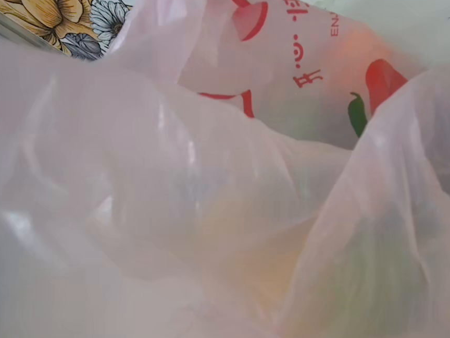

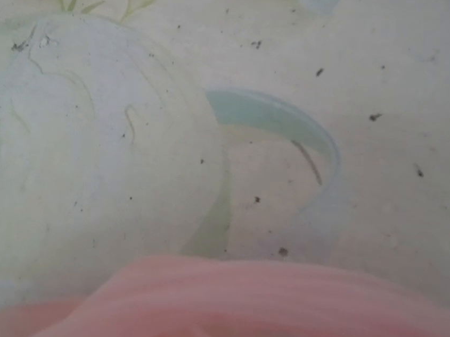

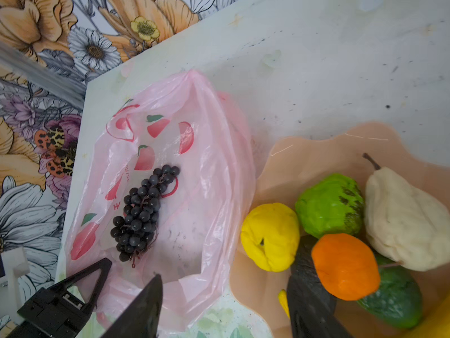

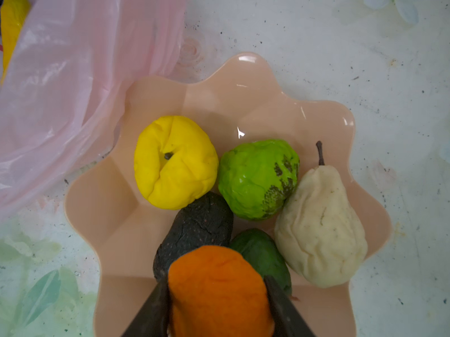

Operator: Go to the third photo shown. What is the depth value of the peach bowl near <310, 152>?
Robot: 24.2 cm
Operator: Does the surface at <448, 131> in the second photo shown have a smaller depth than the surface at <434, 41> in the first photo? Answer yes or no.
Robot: yes
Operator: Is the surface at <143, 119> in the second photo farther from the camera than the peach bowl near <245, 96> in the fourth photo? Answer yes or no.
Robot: no
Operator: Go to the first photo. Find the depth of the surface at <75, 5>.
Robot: 72.1 cm
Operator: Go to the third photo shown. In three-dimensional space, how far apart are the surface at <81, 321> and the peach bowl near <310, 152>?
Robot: 35.8 cm
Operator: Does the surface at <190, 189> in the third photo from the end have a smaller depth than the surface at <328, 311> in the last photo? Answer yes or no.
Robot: yes
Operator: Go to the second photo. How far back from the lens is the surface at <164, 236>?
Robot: 13.1 cm
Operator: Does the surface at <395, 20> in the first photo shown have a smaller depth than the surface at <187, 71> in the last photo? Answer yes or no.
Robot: no
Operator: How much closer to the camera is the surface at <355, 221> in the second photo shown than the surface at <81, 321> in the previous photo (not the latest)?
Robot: 10.6 cm
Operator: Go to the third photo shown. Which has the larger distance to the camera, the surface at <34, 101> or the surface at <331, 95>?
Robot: the surface at <34, 101>
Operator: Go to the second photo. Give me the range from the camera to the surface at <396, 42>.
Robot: 15.3 cm
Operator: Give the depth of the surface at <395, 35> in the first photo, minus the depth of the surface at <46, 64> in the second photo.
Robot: 10.8 cm
